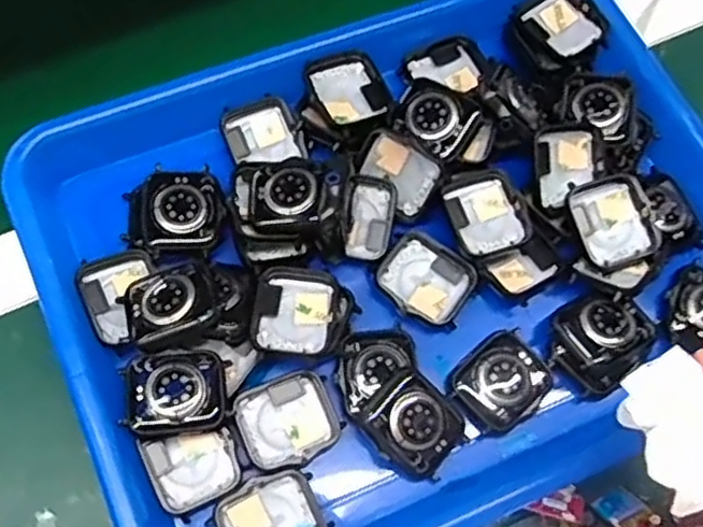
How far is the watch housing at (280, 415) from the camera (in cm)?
32.8
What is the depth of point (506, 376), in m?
0.338
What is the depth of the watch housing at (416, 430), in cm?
32.9
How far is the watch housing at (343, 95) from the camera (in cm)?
37.2
